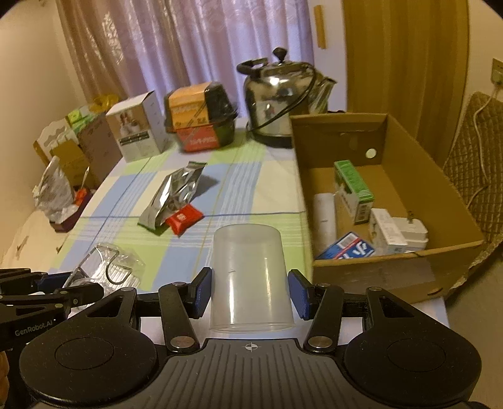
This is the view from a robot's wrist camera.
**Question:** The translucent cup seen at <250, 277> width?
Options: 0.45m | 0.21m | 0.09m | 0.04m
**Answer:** 0.04m

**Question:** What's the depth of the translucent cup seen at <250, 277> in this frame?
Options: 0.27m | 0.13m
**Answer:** 0.13m

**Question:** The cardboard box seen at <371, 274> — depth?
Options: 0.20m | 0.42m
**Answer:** 0.20m

